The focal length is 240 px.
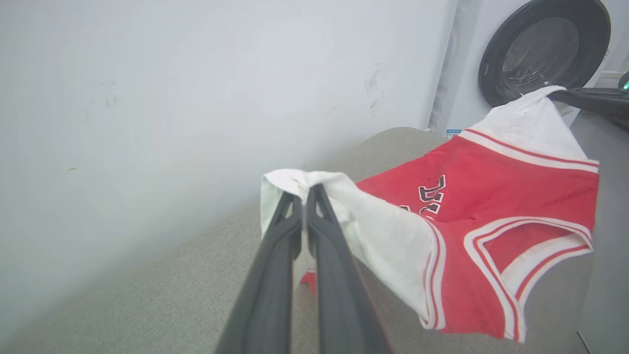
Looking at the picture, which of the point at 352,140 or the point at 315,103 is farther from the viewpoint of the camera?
the point at 352,140

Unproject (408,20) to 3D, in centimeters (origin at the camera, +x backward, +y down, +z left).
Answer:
(-74.5, -46.3, -29.4)

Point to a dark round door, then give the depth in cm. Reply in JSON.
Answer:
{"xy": [540, 49], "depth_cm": 83.6}

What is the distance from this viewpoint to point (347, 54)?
664 millimetres

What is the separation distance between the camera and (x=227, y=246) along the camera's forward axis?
352mm

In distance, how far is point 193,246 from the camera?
357mm

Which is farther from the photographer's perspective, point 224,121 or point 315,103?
point 315,103

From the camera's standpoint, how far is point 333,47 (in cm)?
63.1

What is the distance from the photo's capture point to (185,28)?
437mm

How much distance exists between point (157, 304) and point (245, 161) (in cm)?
34.0

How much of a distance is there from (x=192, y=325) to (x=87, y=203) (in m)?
0.321

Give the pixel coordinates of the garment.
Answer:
(491,196)

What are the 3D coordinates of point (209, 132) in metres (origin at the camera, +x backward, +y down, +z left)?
(-0.530, -0.080, 0.230)

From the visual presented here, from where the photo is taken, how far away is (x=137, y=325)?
0.354 m

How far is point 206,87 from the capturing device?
0.494 metres

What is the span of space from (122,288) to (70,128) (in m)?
0.286

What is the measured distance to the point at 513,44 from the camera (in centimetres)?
85.0

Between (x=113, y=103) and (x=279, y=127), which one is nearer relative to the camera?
(x=113, y=103)

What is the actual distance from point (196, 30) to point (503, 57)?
3.326 ft
